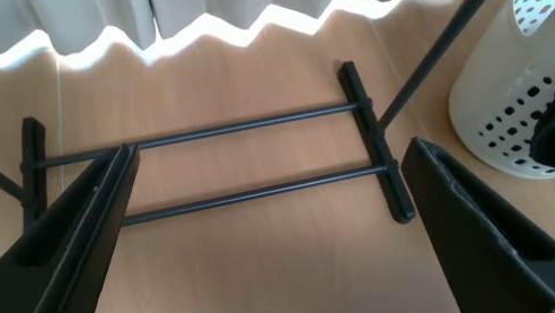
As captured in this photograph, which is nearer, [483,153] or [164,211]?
[164,211]

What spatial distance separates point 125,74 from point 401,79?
69.5 cm

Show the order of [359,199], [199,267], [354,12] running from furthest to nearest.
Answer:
[354,12] → [359,199] → [199,267]

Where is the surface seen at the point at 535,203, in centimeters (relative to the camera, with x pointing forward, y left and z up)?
(86.0, -56.8, -10.6)

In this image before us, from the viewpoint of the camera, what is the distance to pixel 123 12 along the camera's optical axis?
820 millimetres

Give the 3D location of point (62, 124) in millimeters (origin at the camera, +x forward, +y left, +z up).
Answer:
(816, 500, 74)

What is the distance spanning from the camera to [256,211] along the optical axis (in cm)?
78.0

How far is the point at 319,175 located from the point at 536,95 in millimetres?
410

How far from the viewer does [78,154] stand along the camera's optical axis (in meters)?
0.771

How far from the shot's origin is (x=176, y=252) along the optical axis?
725 millimetres

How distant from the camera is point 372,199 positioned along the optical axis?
0.820 metres

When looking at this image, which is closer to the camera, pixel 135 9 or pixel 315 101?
pixel 135 9

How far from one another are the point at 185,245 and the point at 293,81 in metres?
0.479

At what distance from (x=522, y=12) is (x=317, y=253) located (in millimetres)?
626

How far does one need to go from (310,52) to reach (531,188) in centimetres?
60.5

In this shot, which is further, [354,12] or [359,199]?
[354,12]

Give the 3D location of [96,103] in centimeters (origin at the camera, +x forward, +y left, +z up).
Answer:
(85.1, 43.4, 12.8)

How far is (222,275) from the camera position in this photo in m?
0.717

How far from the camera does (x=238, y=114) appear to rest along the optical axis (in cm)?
87.9

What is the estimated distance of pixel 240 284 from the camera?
71.3 centimetres

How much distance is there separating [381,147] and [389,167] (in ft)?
0.163

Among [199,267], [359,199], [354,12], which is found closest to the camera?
[199,267]

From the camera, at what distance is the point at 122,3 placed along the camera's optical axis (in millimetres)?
795
